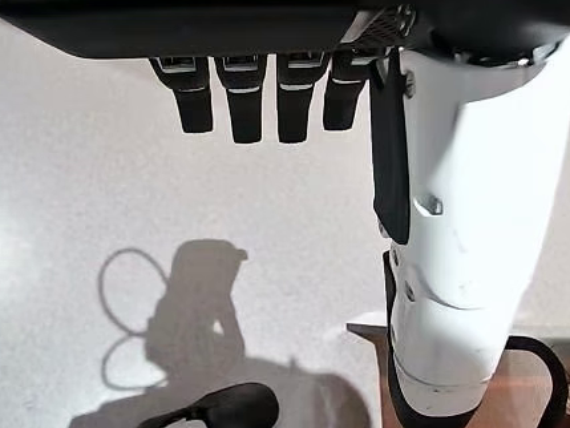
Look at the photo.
### For pixel 0,69 and pixel 52,291, how much farther from the camera is the first?
How much farther pixel 0,69 is than pixel 52,291 from the camera: 0.099 m.

### Of the two, pixel 161,108 and pixel 121,362, which one is farther back?
Comparing pixel 161,108 with pixel 121,362, the object at greater depth is pixel 161,108.

### camera to pixel 87,319 distance pls
Measured from the camera, pixel 87,319 is 0.589 m away.

### From the viewpoint of this shot, is pixel 277,313 under 1.4 m away?
yes

### If I'm looking through this camera, how far away is pixel 33,343?
Measured from the camera, pixel 33,343 is 0.565 m away.

### If you stretched a string from pixel 52,291 straight to pixel 121,362, how long would it be?
The Euclidean distance from pixel 52,291 to pixel 121,362 measures 0.135 m.

